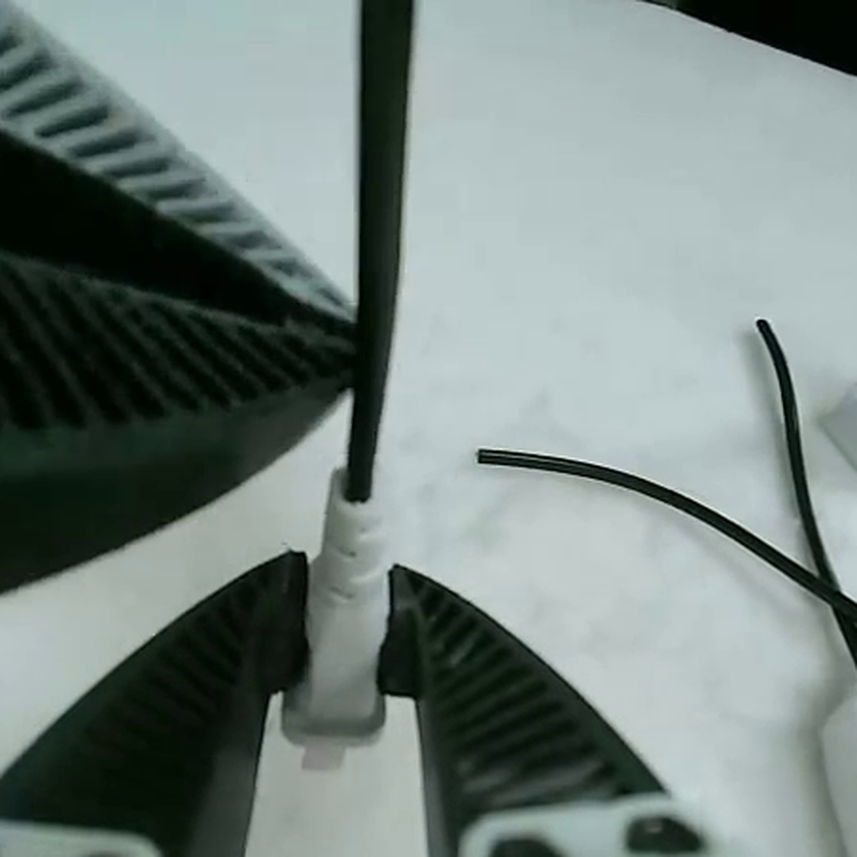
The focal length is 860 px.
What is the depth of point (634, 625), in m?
0.228
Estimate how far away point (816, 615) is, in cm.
22.8
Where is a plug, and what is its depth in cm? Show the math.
Pixel: (335, 663)
Edge pixels: (307, 600), (389, 613)
Size in pixels = √((389 − 307)² + (613 − 600)²) = 83 px
True size ≈ 1.2 cm
Depth = focal length × true size / size in pixels = 860 × 1.2 / 83 = 12.4 cm
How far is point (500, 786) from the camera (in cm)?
8.5
